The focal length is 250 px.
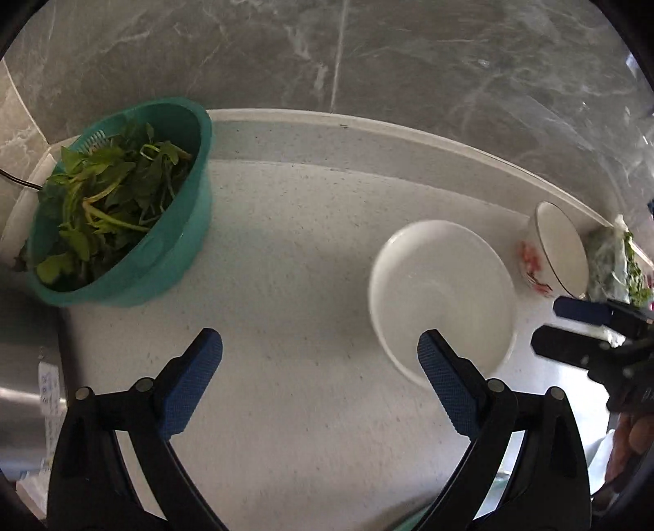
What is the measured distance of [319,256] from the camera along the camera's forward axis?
24.4 cm

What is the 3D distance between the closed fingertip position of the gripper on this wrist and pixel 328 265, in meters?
0.115

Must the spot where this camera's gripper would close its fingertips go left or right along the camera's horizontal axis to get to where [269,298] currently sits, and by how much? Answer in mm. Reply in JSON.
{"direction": "left", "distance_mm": 46}

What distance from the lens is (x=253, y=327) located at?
213 mm

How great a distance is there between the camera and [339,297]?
23.1 cm

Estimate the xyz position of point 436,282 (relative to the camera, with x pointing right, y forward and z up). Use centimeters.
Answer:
(11.5, 23.3, -2.0)

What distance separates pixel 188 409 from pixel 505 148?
35.6 cm

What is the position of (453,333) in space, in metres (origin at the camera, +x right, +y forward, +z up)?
(0.130, 0.218, -0.070)

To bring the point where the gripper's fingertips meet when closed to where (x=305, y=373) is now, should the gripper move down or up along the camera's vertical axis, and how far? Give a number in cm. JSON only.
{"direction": "down", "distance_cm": 6.1}

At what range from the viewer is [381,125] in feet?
0.752

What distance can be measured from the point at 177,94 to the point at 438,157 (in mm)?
301

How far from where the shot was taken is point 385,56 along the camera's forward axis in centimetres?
15.8

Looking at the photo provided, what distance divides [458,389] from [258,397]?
17.3 cm

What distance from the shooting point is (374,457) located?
175mm

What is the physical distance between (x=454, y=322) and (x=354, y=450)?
0.154m

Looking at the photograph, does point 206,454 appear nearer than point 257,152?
Yes

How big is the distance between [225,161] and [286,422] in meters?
0.292

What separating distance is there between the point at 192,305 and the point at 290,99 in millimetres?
225

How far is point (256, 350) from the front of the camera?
0.676 ft

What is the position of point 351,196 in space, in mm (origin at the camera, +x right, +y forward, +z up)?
(34, 274, 72)

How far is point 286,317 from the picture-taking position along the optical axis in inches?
8.65

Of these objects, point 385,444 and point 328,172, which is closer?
point 385,444

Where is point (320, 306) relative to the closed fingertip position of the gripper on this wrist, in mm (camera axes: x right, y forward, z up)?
(0, 96, -5)

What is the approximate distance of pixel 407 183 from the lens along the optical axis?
0.285 meters
